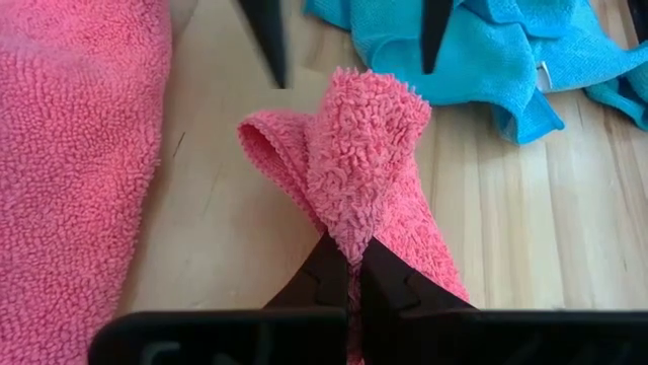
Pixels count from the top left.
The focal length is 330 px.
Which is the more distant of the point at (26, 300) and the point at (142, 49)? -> The point at (142, 49).
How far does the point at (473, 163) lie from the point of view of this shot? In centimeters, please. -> 21.0 centimetres.
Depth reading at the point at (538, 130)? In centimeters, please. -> 21.7 centimetres.
